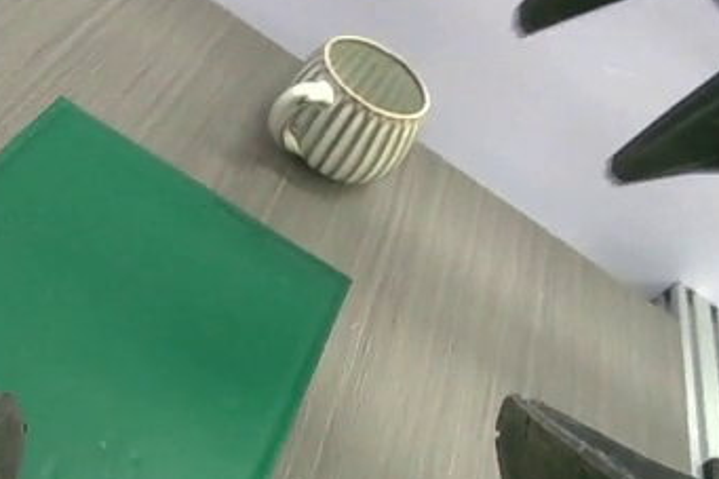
(1) Before grasping the white ribbed holder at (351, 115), should you move the gripper right?
[A] No
[B] Yes
Solution: B
(2) What's the sideways correction so the jaws line up with the box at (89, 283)?
[A] left by 7.2 cm
[B] right by 7.2 cm
Solution: A
(3) How far in front of the end effector tip, along its axis, is the box?
[A] 14.6 cm
[B] 20.9 cm
[C] 7.1 cm
[D] 10.2 cm
Solution: A
(4) The white ribbed holder — how far ahead of the fingertips along the approach axis?
[A] 37.7 cm
[B] 11.5 cm
[C] 6.3 cm
[D] 20.8 cm
Solution: A
